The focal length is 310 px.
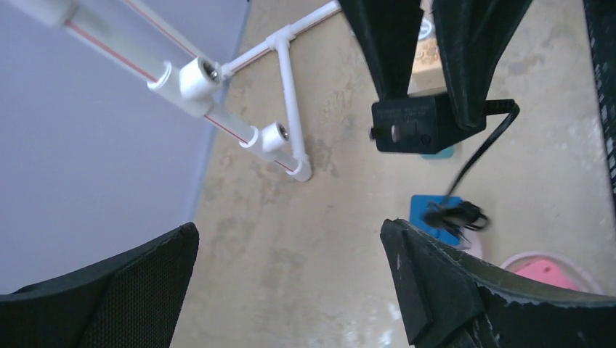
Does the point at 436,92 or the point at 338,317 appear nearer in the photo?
the point at 436,92

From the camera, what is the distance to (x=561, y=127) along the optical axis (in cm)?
41.9

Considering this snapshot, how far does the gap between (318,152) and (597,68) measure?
1.404ft

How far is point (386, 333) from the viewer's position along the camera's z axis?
43.2 cm

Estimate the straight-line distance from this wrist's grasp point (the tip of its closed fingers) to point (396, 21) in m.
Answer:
0.110

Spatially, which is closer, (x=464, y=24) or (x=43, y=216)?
(x=464, y=24)

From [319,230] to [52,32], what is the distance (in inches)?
21.56

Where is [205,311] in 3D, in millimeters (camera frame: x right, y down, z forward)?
(-203, 256, 589)

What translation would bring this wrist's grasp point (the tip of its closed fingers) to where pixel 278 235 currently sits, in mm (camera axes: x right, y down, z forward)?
(-55, 83, 424)

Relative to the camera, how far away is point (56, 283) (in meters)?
0.080

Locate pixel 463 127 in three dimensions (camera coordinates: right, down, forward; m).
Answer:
(0.066, -0.022, 0.137)

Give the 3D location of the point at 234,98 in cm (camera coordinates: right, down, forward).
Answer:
(-19.2, -19.4, 77.0)

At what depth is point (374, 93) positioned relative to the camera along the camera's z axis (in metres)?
0.580

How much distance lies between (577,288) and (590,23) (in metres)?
0.375

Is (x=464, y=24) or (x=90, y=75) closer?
(x=464, y=24)

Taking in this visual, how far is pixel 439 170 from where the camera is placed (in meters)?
0.476

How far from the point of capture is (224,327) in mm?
558

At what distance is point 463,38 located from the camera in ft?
0.364

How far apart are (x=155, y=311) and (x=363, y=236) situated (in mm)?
418

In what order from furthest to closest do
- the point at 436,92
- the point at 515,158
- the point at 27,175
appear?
the point at 27,175
the point at 515,158
the point at 436,92

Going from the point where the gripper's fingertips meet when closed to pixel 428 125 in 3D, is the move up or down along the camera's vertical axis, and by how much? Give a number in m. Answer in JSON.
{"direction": "up", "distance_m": 0.046}

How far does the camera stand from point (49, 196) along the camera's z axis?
497mm

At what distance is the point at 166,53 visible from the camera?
680 millimetres

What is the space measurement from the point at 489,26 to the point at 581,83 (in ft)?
1.440

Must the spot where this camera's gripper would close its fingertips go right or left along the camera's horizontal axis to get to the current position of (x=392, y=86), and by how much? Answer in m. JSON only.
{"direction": "right", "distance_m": 0.048}

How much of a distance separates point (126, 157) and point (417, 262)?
642 millimetres

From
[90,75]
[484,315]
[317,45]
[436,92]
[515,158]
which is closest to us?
[484,315]
